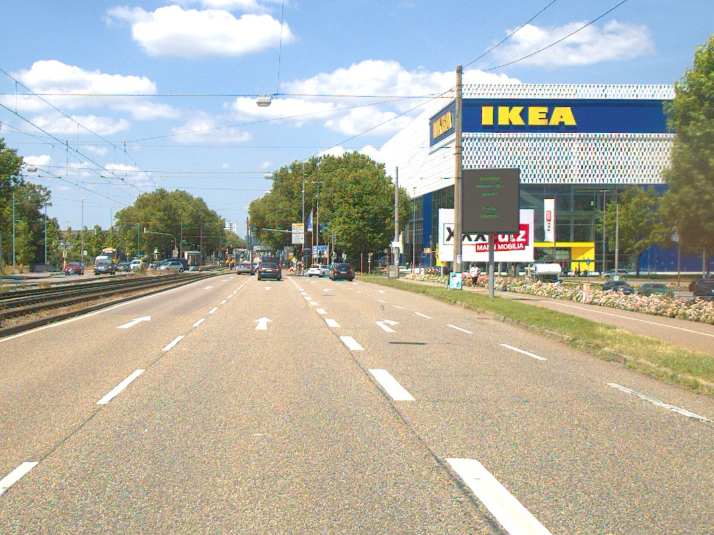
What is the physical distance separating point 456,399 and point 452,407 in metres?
0.47

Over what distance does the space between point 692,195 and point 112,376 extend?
63.5 ft

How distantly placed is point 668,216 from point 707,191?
2.36 m

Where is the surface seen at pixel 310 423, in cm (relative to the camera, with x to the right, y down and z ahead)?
(-44, 140, 883)

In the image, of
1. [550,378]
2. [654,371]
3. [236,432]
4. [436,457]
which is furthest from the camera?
[654,371]

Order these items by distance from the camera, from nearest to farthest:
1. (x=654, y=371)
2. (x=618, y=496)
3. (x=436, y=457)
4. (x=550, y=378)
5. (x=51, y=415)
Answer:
(x=618, y=496), (x=436, y=457), (x=51, y=415), (x=550, y=378), (x=654, y=371)

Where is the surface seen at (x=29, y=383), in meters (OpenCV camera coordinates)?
(-3.98, 1.35, 11.24)

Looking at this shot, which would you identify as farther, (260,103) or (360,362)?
(260,103)

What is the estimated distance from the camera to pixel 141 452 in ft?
24.1

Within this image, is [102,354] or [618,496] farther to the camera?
[102,354]

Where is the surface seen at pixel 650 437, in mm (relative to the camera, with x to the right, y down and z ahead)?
(2612, 1448, 8588)

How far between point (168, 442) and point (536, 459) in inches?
118

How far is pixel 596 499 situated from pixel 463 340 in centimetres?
1258

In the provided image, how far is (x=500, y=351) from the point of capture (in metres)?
16.8

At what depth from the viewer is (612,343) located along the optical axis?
17.2 m

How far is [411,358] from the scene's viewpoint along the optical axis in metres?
14.9

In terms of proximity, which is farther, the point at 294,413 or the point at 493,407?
the point at 493,407

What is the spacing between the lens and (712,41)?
2752 centimetres

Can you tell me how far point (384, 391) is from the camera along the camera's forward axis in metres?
11.0

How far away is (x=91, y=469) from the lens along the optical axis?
669 cm

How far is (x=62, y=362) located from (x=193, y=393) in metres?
4.00

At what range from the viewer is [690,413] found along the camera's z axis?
33.2 ft

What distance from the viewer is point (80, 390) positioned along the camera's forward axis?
10770 mm
